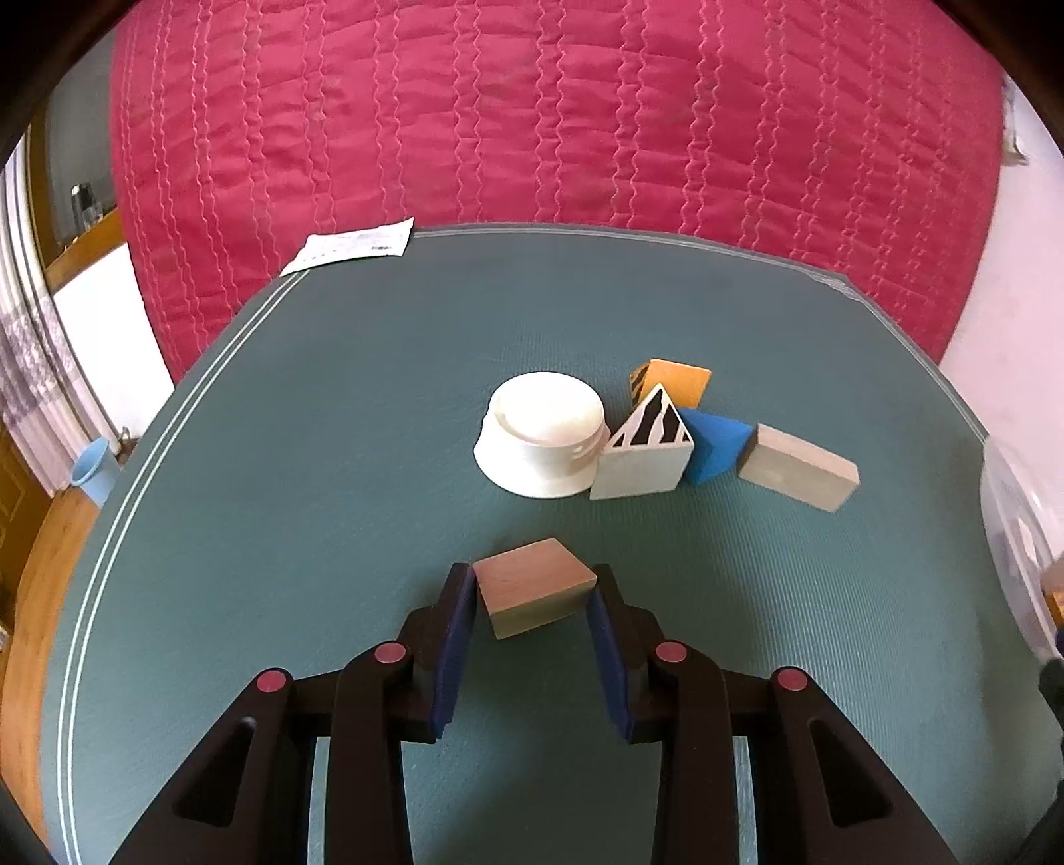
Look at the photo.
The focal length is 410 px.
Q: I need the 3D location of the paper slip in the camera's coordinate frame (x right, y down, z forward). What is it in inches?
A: (-6.7, -10.4, 15.5)
